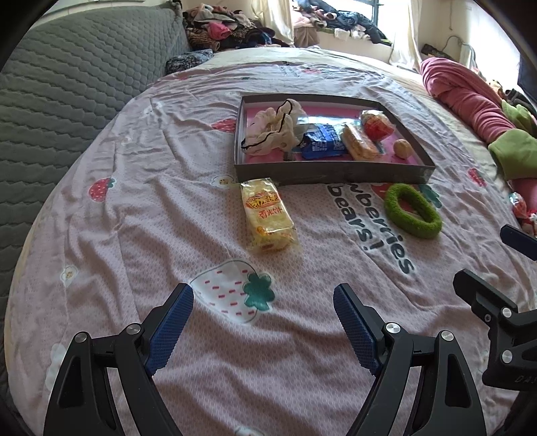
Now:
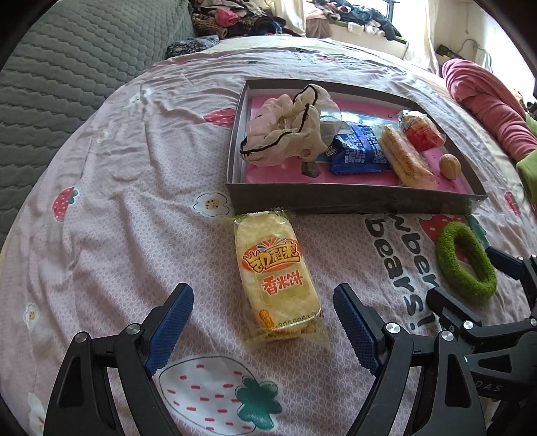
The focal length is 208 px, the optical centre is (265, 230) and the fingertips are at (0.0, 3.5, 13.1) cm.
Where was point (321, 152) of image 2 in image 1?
[296, 145]
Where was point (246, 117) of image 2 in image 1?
[243, 125]
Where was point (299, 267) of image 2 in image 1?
[279, 204]
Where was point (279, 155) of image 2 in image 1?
[267, 147]
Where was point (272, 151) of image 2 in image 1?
[262, 145]
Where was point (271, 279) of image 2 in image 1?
[263, 211]
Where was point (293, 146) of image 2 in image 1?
[275, 141]
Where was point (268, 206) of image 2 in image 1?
[261, 177]
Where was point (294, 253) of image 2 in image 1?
[277, 198]
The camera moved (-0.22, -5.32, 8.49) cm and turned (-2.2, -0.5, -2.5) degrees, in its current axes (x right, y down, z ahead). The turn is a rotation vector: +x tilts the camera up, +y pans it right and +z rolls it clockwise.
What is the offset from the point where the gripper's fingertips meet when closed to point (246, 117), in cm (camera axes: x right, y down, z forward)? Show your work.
Same point in image 1: (243, 125)
Lens distortion: too large to triangulate
Depth ≈ 23.0 cm
Right of the camera ≈ -2.3 cm
Down from the camera ≈ -13.9 cm
Offset = (right, down, depth) − fingertips = (-2.3, -13.9, 23.0) − (0.0, 3.5, 13.1) = (-2.3, -17.4, 9.9) cm
Between the fingers? no
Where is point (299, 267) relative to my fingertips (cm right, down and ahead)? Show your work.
Same point in image 1: (279, 204)
Lens distortion: small
Without the rotation = (279, 204) rotated by (2.2, 0.5, 2.5) degrees = (282, 197)
Parallax in y = 197 − 267 = -70 px
Pixels from centre = 197 − 230 = -33 px
Depth = (focal length × move down − pixels from centre × move ahead) ÷ parallax = (208 × (-5.32) − (-33) × 8.49) ÷ (-70) = (-1106.56 − (-280.17)) ÷ (-70) = -826.39 ÷ (-70) = 11.8 cm
Right of the camera = (x − centre x) × depth ÷ focal length = (299 − 265) × 11.8 ÷ 208 = 1.9 cm
Down from the camera = (y − centre y) × depth ÷ focal length = (267 − 230) × 11.8 ÷ 208 = 2.1 cm
Offset = (right, down, depth) − fingertips = (1.9, 2.1, 11.8) − (0.0, 3.5, 13.1) = (1.9, -1.4, -1.3) cm
Between the fingers? maybe
